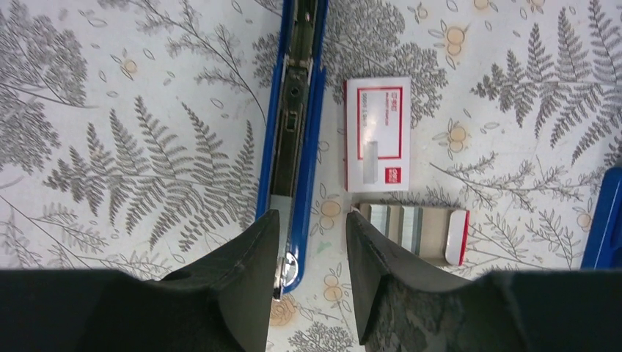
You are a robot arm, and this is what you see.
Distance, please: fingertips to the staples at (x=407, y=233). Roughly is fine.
Something like 8 centimetres.

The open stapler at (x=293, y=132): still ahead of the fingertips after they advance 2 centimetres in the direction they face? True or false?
true

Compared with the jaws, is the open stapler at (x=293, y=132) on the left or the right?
The answer is left.

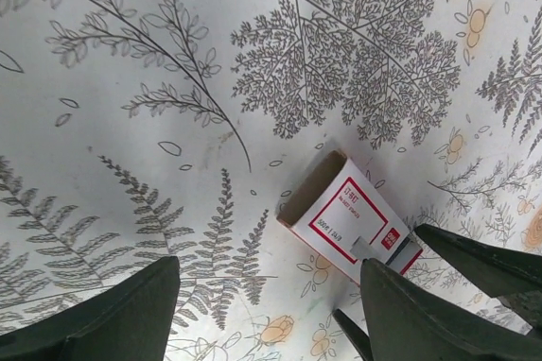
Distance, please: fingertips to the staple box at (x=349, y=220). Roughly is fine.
Something like 6 centimetres.

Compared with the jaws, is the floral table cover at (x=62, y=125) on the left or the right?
The answer is left.

